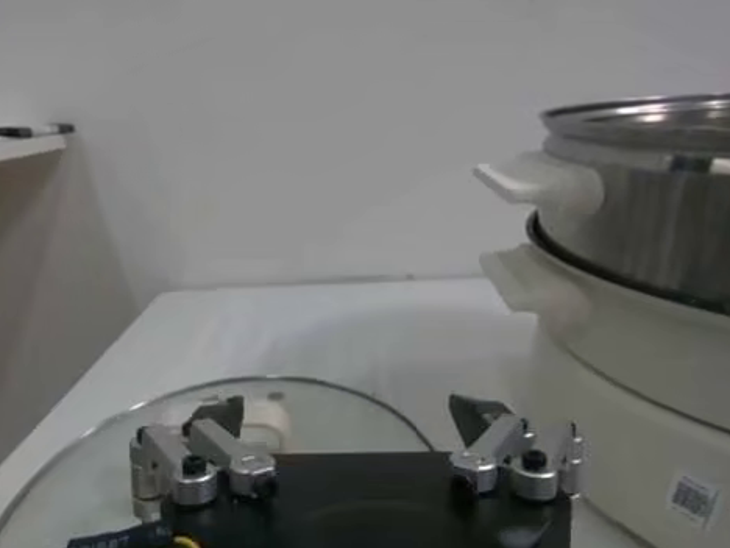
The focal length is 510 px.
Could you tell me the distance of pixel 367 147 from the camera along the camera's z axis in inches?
24.20

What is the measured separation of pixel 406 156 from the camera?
619 millimetres

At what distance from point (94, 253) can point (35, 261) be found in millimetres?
88

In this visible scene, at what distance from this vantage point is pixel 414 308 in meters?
0.587

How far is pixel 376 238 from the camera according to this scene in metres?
0.654

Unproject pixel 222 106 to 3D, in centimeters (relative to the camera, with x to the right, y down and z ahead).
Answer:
(-17.0, -19.7, 59.7)

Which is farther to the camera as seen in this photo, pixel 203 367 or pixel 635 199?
pixel 203 367

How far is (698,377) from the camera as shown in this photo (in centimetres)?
23.8

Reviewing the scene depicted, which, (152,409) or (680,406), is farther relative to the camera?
(152,409)

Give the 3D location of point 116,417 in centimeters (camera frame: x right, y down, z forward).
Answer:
(-20.3, 11.7, 39.7)

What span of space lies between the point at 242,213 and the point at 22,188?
0.952 ft

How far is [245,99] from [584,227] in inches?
17.64

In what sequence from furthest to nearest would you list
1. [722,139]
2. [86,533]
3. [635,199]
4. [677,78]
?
[677,78]
[86,533]
[635,199]
[722,139]

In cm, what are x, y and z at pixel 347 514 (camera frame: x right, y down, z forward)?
(-0.5, 6.9, 14.6)

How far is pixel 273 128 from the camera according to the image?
0.606 meters

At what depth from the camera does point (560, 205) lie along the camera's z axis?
26.0 cm

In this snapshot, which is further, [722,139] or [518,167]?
[518,167]

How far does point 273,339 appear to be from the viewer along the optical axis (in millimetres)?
524

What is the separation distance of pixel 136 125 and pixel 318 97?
0.225 m

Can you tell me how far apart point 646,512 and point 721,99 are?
0.978 feet

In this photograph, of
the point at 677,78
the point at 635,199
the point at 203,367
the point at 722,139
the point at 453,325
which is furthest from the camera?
the point at 677,78

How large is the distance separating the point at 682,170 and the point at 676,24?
461 millimetres

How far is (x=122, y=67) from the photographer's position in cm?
58.0
